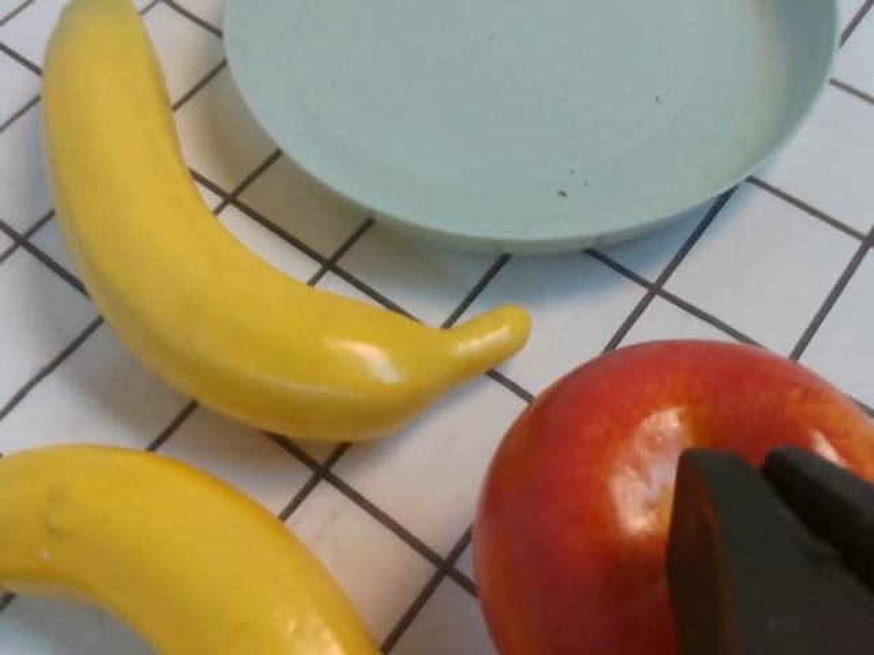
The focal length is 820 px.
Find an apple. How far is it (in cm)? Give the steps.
Location: (571, 524)
Edges: (489, 630), (793, 361)
Span in pixels = √((793 − 489)² + (630 − 361)²) = 406 px
True span ≈ 6.9 cm
Depth = focal length × true span / span in pixels = 820 × 6.9 / 406 = 13.9 cm
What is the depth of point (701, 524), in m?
0.10
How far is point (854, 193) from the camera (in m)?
0.23
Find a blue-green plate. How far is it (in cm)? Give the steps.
Location: (508, 126)
Edges: (264, 126), (798, 126)
Span in pixels = 798 − 264 = 534 px
True span ≈ 14.9 cm
Depth = focal length × true span / span in pixels = 820 × 14.9 / 534 = 22.9 cm
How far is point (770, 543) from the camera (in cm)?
8.4
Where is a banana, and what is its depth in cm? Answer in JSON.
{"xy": [298, 360], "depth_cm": 18.3}
